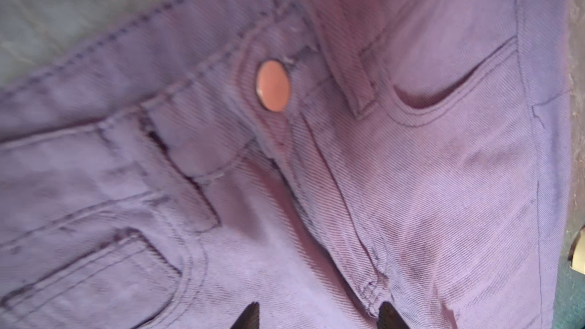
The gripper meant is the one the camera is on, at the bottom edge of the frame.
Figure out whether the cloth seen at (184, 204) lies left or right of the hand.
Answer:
left
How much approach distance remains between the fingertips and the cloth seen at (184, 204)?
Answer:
35 mm
